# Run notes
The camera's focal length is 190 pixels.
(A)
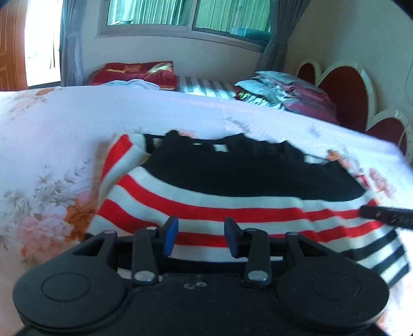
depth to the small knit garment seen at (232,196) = 21 centimeters
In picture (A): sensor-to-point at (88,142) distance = 26 centimeters
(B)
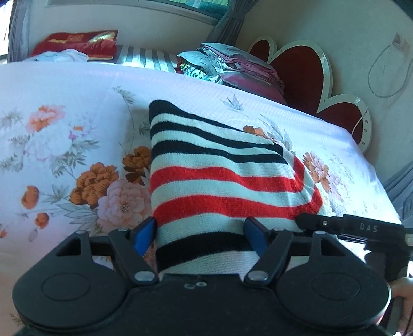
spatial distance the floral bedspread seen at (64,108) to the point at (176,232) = 24 centimeters
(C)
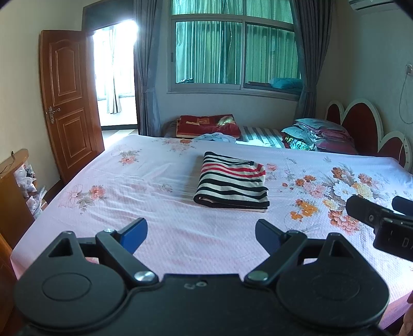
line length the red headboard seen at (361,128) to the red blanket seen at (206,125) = 162 centimeters
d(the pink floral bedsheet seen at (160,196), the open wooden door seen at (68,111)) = 215 centimeters
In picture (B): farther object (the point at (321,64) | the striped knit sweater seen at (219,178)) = The point at (321,64)
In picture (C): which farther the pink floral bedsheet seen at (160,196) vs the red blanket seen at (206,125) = The red blanket
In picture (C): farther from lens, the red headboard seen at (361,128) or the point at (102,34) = The point at (102,34)
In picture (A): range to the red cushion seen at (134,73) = 121 centimeters
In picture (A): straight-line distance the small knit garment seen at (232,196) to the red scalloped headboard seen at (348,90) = 149 centimeters
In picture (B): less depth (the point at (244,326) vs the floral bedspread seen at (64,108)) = The point at (244,326)
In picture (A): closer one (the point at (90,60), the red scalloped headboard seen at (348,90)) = The red scalloped headboard seen at (348,90)
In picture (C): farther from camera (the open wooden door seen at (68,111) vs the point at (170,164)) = The open wooden door seen at (68,111)
